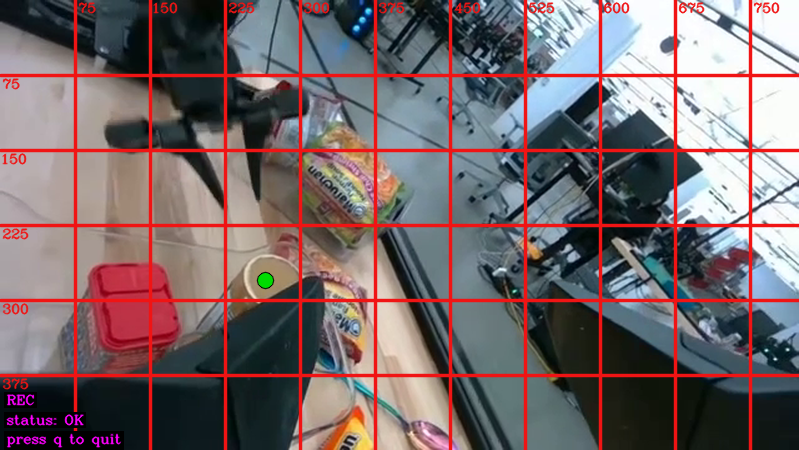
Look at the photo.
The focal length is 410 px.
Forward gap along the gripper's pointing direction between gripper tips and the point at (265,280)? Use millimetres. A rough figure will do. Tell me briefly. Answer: Still 196 mm.
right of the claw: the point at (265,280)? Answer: No.
